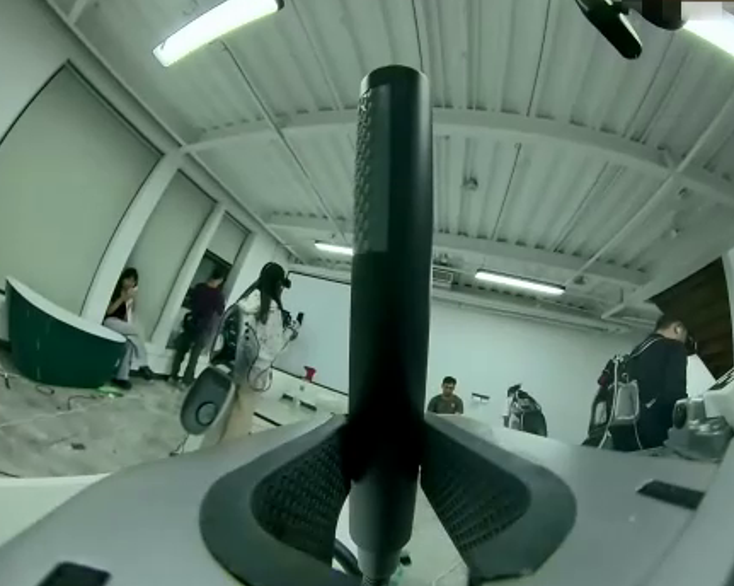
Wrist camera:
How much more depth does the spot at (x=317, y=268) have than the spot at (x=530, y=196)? 9.6 feet.
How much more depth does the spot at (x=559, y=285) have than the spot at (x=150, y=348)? 1.7 feet.
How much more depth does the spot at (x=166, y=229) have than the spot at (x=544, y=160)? 3.8 feet.
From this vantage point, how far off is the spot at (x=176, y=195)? 10.9 feet.
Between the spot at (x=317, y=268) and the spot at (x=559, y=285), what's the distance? 15.5 feet.
